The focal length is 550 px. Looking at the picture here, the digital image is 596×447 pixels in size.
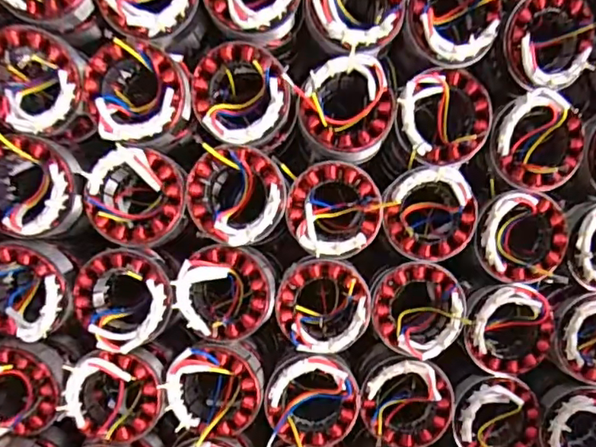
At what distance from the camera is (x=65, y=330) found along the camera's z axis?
0.56 meters

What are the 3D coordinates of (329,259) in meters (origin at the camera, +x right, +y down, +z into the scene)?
(0.031, 0.035, 0.504)

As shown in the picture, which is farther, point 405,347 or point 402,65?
point 402,65

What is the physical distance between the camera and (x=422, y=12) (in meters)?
0.51

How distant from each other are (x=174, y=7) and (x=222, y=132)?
0.354 feet

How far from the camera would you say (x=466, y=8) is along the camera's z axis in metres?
0.55

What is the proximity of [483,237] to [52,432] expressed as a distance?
0.46 meters

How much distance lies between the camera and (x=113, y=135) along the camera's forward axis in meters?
0.50

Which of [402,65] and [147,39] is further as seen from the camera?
[402,65]

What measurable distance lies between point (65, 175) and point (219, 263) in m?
0.15

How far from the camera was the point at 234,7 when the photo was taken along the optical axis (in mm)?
505

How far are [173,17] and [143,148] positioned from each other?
11.2 centimetres

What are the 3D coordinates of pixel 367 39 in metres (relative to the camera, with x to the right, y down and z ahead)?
(0.063, -0.156, 0.500)

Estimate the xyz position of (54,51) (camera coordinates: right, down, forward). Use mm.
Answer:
(-204, -141, 509)

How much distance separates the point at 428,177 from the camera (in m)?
0.50

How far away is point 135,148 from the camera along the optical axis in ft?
1.66

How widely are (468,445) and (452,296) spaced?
0.14 m

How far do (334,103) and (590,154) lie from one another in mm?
255

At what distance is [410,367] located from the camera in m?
0.48

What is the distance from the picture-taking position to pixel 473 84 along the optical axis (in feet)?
1.68
